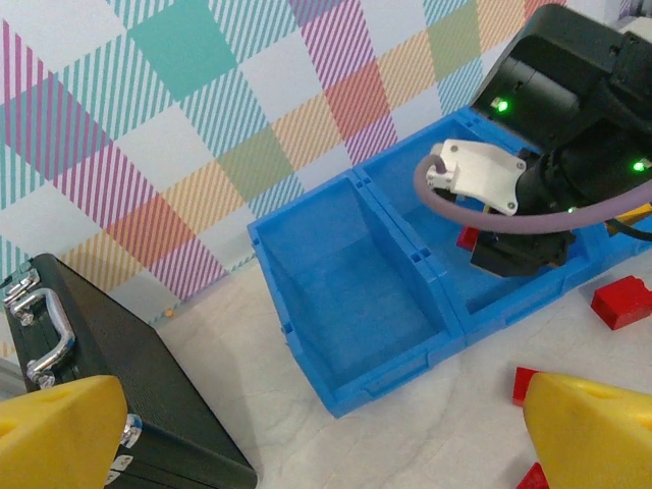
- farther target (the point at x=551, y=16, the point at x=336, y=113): the point at x=336, y=113
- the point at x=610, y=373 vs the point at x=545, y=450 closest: the point at x=545, y=450
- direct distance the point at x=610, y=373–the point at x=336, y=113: 18 in
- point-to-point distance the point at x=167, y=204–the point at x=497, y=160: 16 in
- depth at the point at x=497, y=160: 13 in
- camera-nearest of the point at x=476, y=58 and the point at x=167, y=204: the point at x=167, y=204
